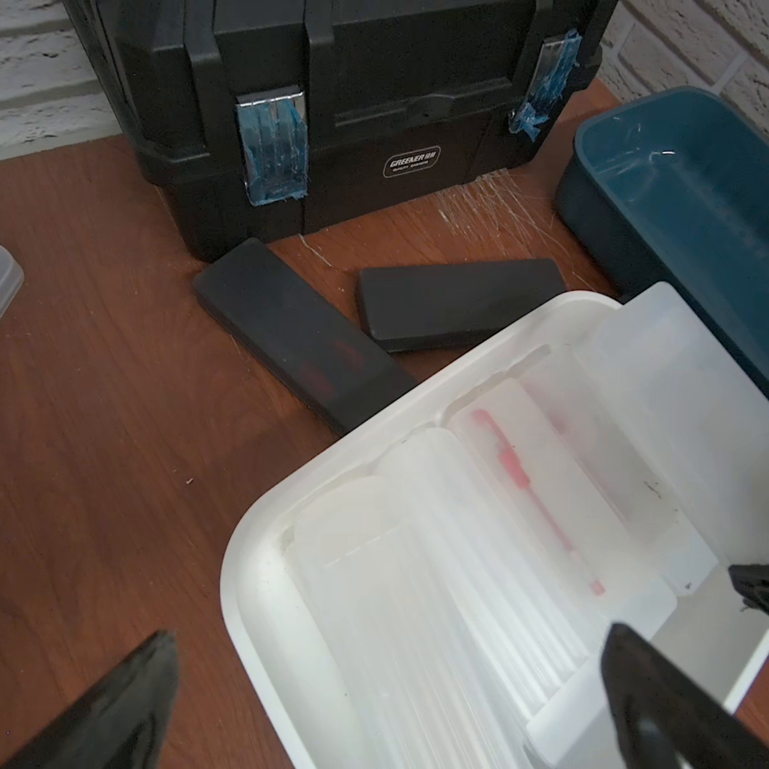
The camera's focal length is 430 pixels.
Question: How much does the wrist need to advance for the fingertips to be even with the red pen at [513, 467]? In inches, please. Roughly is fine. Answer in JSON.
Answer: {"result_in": 9}

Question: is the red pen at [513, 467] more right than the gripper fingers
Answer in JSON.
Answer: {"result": true}

